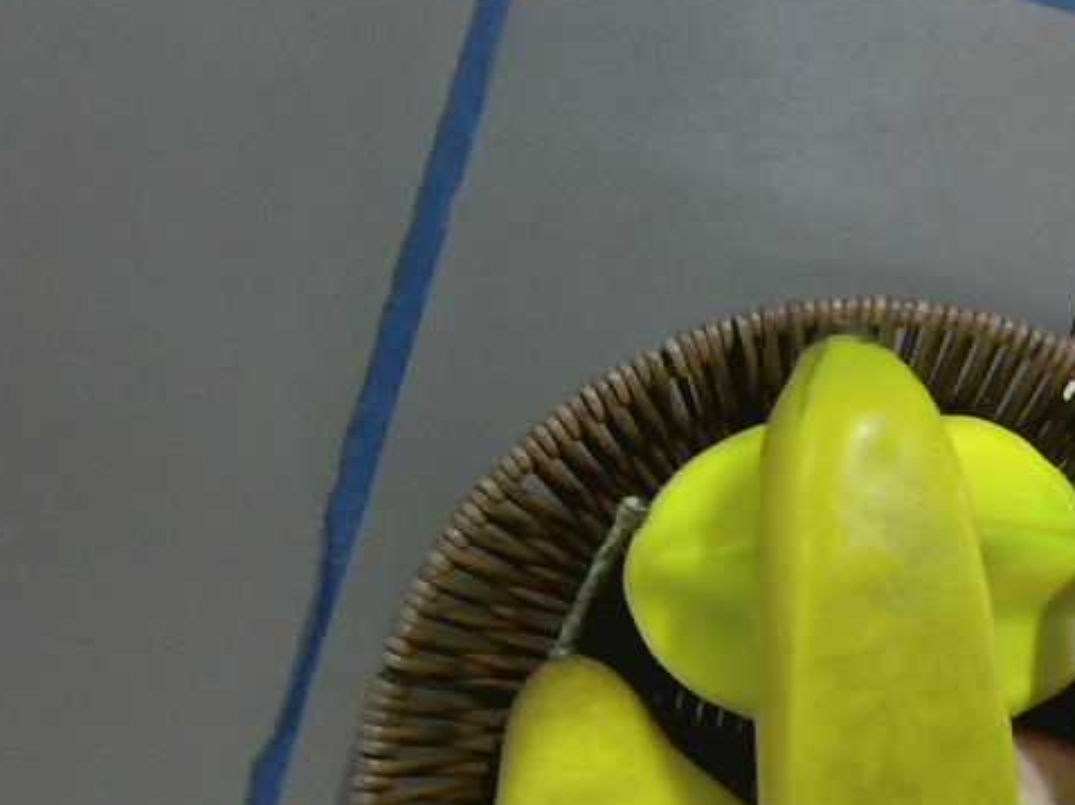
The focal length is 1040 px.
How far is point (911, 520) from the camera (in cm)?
16.8
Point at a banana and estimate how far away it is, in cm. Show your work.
Pixel: (887, 745)
Opposite edges: (760, 680), (996, 672)
Apparent size = √((996 − 760)² + (680 − 672)²) = 236 px
Actual size ≈ 3.7 cm
Depth = focal length × actual size ÷ apparent size = 1040 × 3.7 ÷ 236 = 16.3 cm
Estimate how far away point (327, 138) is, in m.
0.274
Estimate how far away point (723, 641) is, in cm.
20.7
